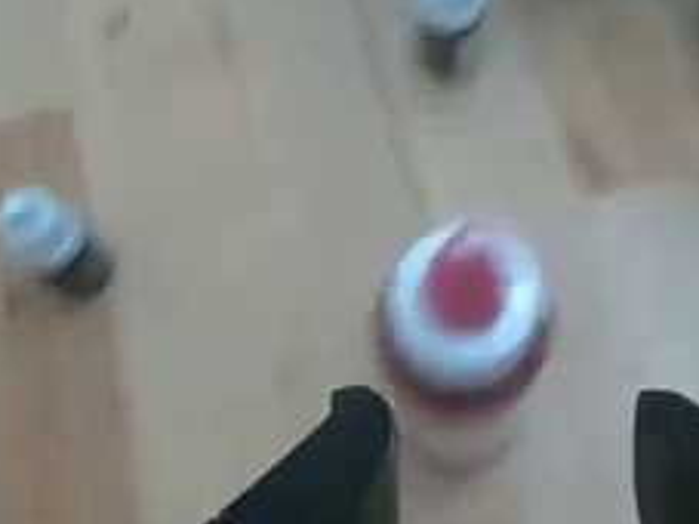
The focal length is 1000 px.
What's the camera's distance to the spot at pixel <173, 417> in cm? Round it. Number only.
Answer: 27
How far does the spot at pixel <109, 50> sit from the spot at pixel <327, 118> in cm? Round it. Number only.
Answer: 7
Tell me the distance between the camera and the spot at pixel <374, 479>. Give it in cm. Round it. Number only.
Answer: 8
